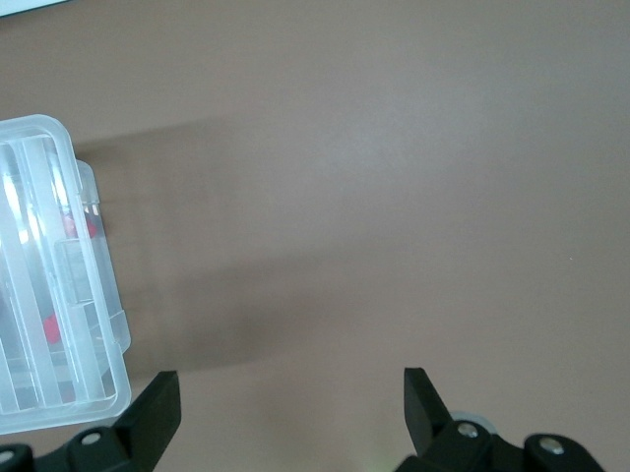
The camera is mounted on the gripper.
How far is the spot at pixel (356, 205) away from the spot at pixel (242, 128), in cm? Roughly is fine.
22 cm
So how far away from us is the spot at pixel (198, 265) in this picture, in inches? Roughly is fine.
26 in
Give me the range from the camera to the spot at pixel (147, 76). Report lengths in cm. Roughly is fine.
61 cm
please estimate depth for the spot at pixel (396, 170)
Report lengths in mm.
617 mm
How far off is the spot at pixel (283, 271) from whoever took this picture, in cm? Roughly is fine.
65 cm
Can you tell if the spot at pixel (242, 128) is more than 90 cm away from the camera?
no
